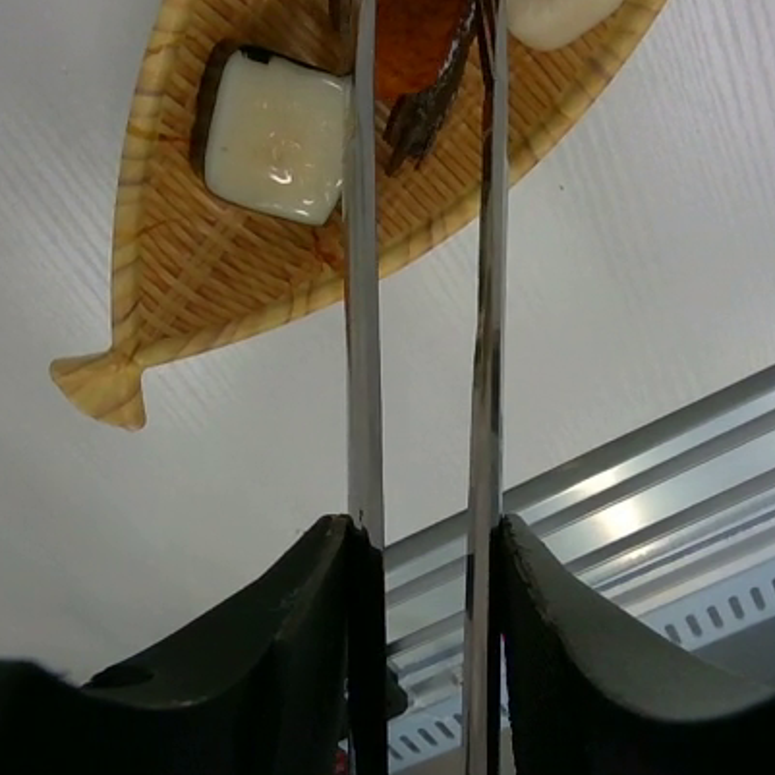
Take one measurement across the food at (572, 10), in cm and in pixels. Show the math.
Physical size ≈ 2.9 cm
Opposite edges: (507, 10), (615, 10)
Size in pixels = 615 - 507 = 108 px
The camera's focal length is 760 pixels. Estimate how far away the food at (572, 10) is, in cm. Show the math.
Depth = focal length × physical size / size in pixels = 760 × 2.9 / 108 = 20.4 cm
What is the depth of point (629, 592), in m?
0.362
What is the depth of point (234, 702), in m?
0.065
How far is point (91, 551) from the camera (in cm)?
33.4
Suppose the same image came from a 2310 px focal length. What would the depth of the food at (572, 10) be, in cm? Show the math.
Depth = focal length × physical size / size in pixels = 2310 × 2.9 / 108 = 62.0 cm
